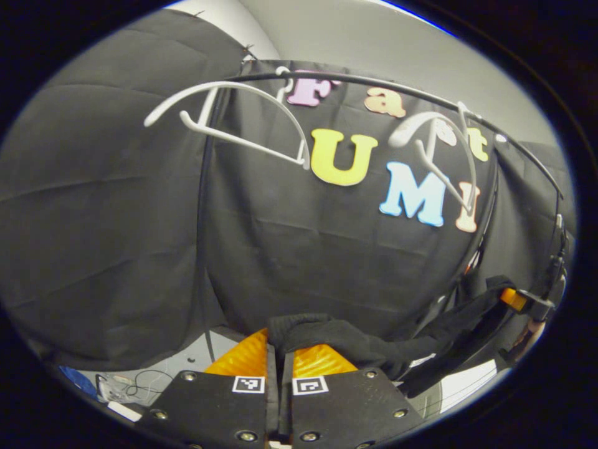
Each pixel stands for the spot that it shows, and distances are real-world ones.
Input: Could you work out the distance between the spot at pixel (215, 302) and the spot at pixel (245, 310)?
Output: About 8 in.
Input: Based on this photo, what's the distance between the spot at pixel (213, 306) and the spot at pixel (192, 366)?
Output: Around 20 in.
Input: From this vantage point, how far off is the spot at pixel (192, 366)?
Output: Somewhere near 30 in.
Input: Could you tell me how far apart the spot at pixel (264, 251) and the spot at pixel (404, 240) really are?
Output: Estimated: 29 in.
